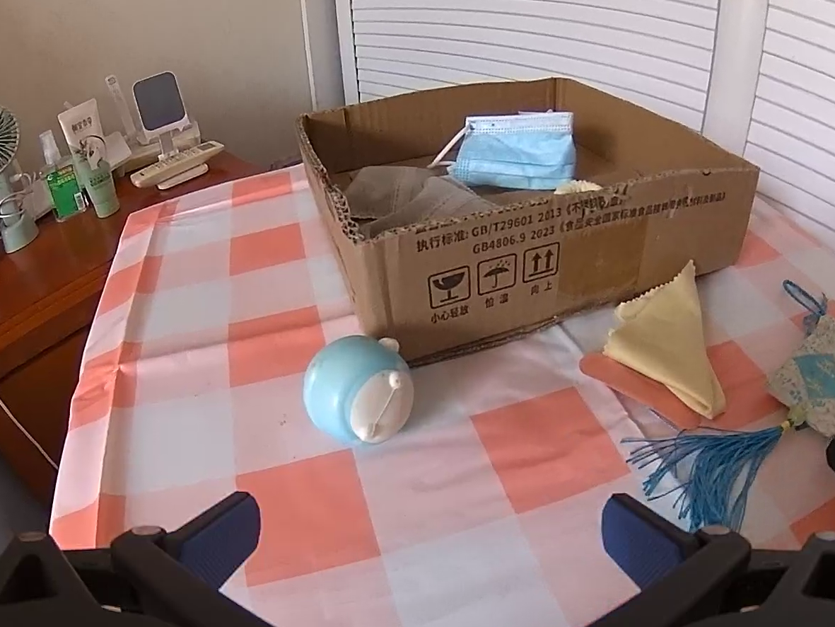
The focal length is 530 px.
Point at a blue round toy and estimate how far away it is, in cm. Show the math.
Position in the image: (356, 384)
Endpoints: (303, 389), (413, 389)
Size in pixels = 413 - 303 = 110 px
Real size ≈ 4.5 cm
Depth = focal length · real size / size in pixels = 530 · 4.5 / 110 = 21.7 cm
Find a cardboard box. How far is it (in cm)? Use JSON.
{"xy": [474, 282], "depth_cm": 24.2}
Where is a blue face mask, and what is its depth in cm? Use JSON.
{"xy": [525, 151], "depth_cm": 35.5}
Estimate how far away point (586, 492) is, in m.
0.209
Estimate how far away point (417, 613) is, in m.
0.177
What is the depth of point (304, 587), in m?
0.185
